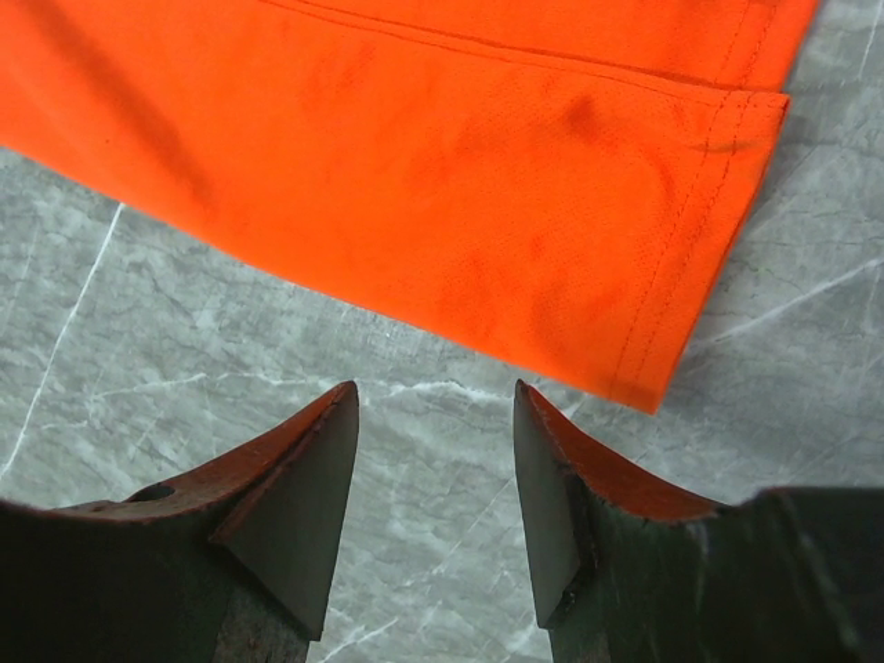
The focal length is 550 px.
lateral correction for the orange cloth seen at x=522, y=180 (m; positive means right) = +0.03
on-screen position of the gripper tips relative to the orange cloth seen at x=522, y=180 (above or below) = below
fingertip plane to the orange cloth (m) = 0.07
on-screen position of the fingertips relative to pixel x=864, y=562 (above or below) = above
